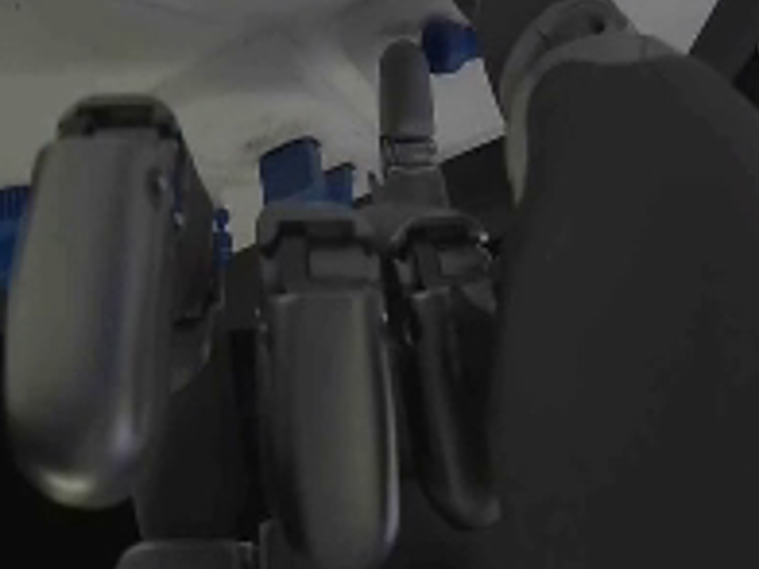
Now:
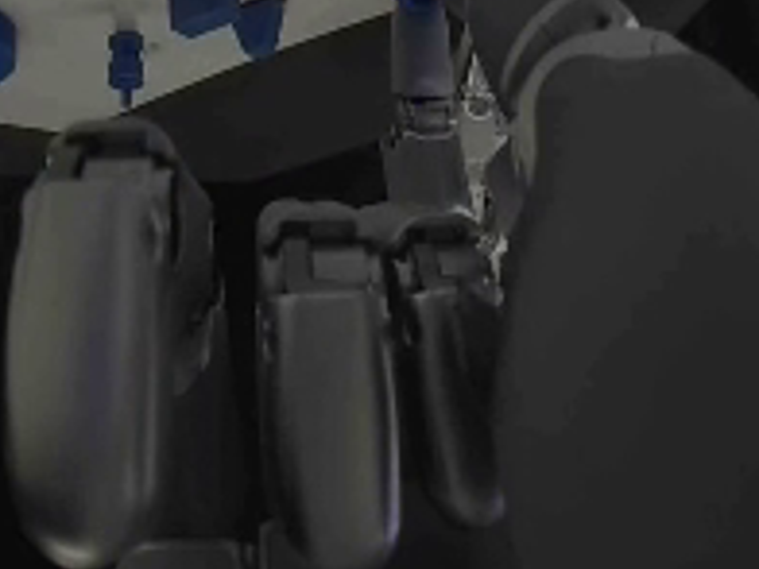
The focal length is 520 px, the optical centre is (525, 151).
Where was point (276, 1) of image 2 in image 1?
[348, 170]
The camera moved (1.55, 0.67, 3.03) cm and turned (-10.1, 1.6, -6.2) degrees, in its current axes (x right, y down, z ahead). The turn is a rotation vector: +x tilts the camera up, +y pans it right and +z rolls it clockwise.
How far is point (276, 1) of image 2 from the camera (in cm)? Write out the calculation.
In image 1: (348, 170)
Lens distortion: too large to triangulate
Depth by eye ≈ 18.4 cm
